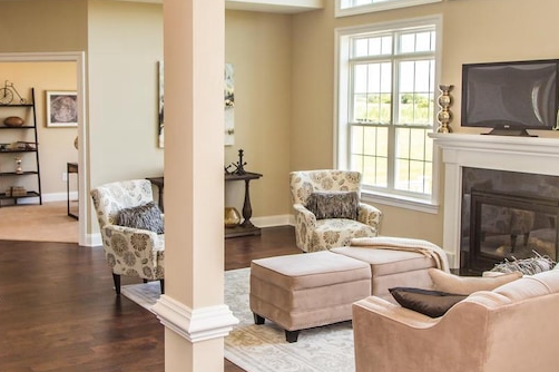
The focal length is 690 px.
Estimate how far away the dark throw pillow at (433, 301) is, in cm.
327.7
